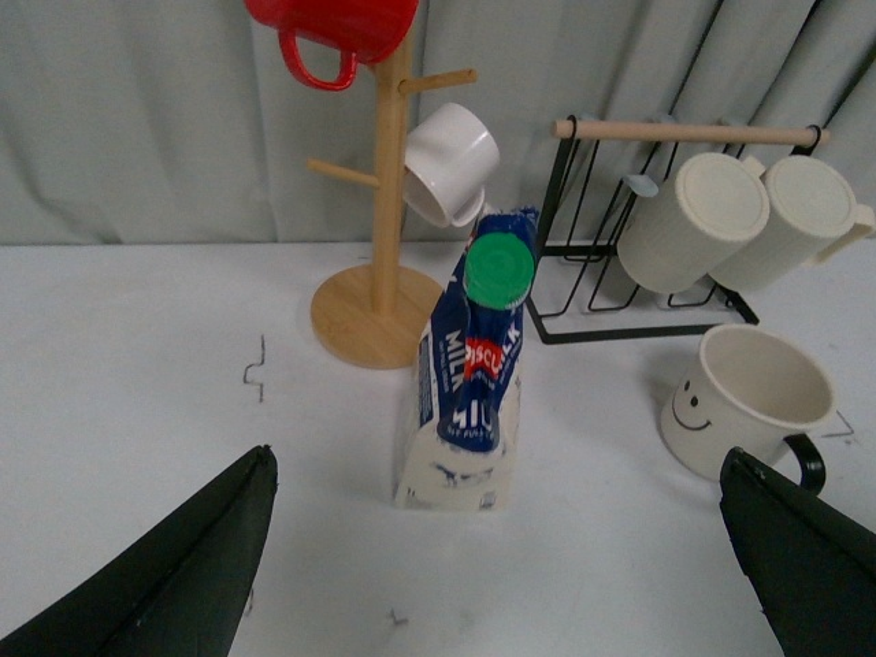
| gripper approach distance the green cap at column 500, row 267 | 0.141m. |
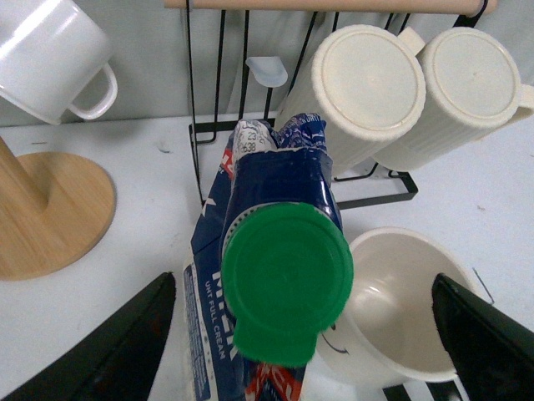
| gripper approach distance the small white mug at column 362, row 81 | 0.128m. |
